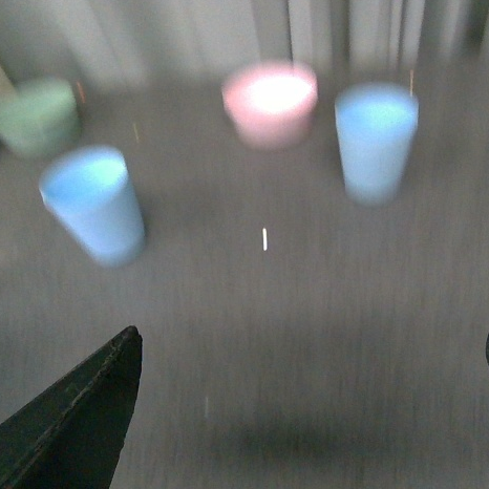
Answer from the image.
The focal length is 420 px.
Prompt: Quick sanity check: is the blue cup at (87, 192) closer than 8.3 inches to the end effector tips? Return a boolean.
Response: false

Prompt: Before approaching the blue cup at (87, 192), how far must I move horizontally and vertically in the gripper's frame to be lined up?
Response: left by 7.6 inches and down by 3.5 inches

